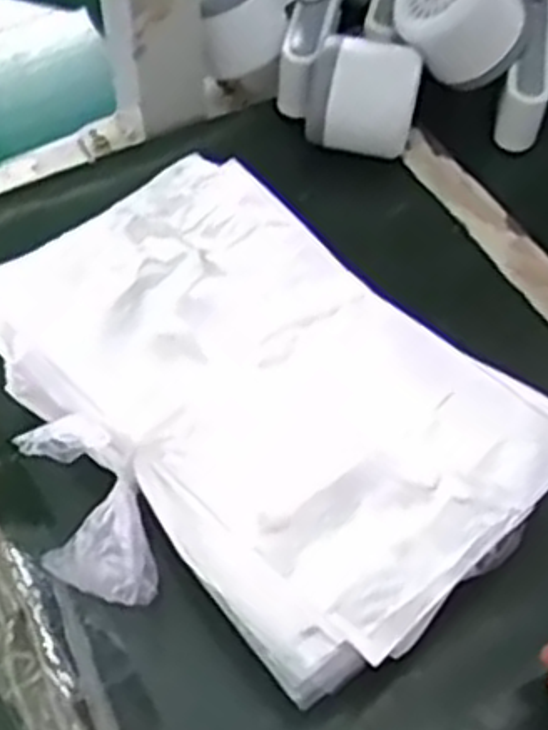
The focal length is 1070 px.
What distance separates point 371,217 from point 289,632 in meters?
0.264

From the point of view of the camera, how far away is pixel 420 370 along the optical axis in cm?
47.4

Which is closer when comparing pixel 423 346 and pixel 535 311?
pixel 423 346

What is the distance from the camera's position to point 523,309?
1.820 ft

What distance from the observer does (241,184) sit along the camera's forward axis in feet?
1.701

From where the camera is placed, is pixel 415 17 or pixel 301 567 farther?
pixel 415 17

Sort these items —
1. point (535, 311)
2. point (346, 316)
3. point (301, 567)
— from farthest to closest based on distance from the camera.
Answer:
point (535, 311), point (346, 316), point (301, 567)

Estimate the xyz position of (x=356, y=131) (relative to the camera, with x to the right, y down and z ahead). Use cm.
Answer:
(4.5, -12.7, 59.9)

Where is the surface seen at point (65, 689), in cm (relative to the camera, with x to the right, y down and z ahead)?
(-8.6, 13.4, 43.0)

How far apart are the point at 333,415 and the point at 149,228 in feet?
0.432

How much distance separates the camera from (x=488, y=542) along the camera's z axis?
0.432 m

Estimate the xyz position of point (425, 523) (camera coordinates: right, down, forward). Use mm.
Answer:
(61, 64, 429)

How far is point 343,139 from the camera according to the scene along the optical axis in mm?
600

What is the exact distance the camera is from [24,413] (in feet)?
1.638

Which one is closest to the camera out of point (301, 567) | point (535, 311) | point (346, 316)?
point (301, 567)

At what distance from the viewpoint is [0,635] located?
445 millimetres

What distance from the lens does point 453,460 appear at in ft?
1.448

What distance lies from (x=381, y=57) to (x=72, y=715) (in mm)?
367

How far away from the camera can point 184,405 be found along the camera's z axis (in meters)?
0.446

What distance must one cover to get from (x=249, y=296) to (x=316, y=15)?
0.729 ft

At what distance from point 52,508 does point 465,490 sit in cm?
18.0

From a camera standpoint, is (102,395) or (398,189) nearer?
(102,395)

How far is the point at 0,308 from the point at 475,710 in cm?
26.8
